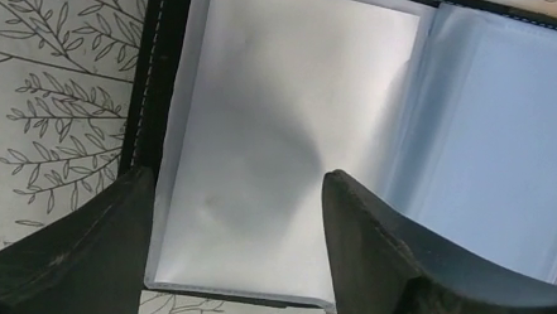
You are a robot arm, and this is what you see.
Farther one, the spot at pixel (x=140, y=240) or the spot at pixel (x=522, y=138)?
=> The spot at pixel (x=522, y=138).
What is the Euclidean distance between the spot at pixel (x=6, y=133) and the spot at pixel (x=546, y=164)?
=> Roughly 16 cm.
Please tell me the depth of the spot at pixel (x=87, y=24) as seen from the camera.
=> Roughly 14 cm.
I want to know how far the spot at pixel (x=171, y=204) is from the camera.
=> Roughly 16 cm.
